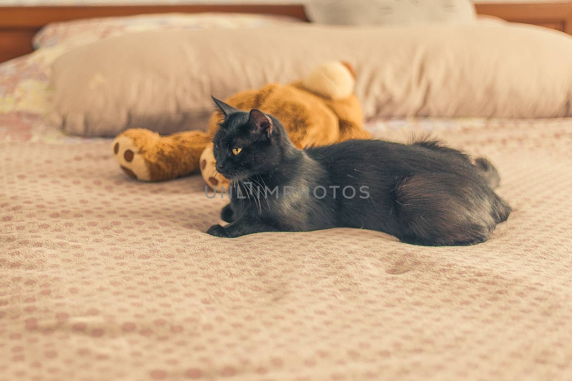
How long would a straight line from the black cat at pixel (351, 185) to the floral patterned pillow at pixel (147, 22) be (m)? ~0.84 m.
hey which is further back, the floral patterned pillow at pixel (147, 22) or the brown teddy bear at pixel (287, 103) The floral patterned pillow.
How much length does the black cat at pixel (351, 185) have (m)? ~0.42 m.
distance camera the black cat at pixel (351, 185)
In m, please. ~1.08 m.
